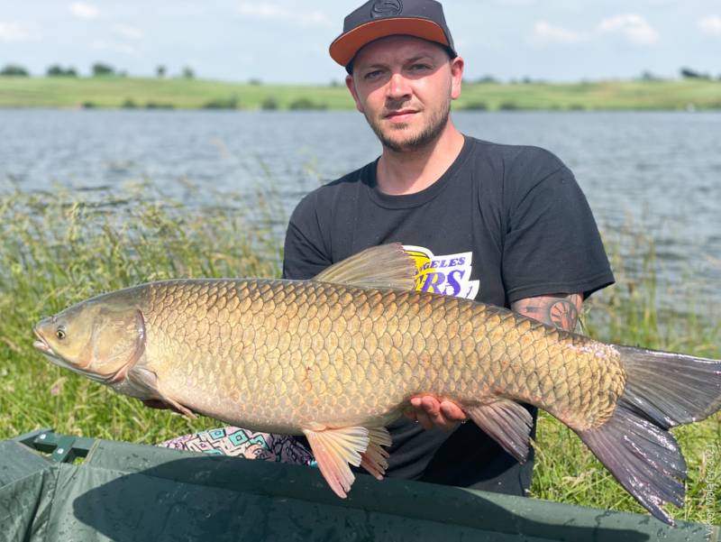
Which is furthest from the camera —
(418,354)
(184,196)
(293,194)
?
(184,196)

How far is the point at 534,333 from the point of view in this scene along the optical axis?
1.66m

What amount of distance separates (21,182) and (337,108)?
149 feet

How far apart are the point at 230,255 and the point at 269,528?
2351mm

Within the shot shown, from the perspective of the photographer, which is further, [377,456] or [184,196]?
[184,196]

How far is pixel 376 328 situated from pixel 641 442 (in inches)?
21.6

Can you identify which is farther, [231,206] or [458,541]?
[231,206]

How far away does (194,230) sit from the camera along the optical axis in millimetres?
4223

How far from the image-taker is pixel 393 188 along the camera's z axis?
7.61ft

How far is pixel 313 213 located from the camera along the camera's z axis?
96.6 inches

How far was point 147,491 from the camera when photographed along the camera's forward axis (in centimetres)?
210

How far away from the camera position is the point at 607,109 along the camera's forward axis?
55.7 m

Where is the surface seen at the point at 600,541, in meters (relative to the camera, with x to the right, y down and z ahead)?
(0.50, 0.56, 1.76)

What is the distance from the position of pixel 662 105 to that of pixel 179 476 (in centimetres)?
5884

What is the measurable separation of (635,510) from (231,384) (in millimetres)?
1332

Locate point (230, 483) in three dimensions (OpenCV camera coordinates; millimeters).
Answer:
(-318, 519, 2080)

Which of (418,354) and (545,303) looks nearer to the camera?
(418,354)

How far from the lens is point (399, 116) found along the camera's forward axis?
2289mm

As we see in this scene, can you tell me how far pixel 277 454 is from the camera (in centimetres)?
248

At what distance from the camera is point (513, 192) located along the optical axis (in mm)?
2150

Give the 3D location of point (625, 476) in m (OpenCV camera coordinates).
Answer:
(0.49, 0.38, 1.58)

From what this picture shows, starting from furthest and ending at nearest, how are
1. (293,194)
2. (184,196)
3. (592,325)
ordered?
(184,196), (293,194), (592,325)

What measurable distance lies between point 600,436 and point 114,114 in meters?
44.6
